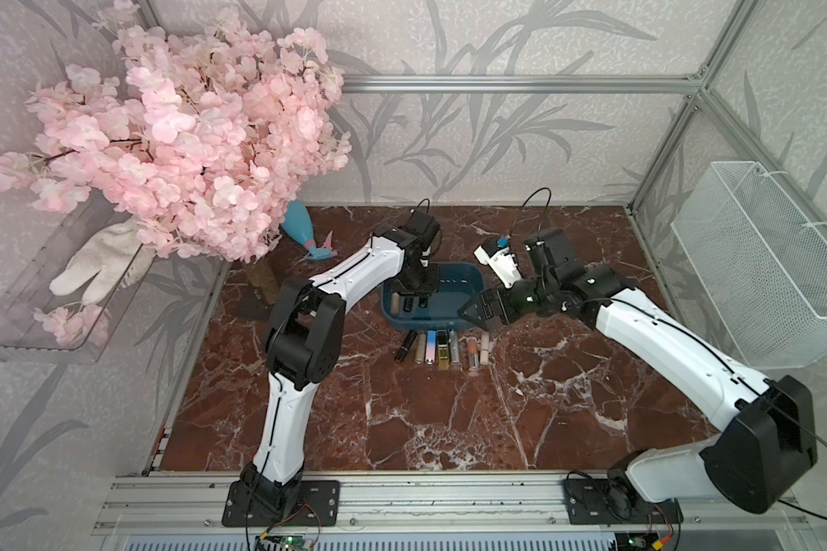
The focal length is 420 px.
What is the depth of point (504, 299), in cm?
69.4
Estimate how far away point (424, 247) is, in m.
0.813
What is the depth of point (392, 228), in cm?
74.4
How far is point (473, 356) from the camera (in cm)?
91.9
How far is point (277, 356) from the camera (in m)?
0.573
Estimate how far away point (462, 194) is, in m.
1.251
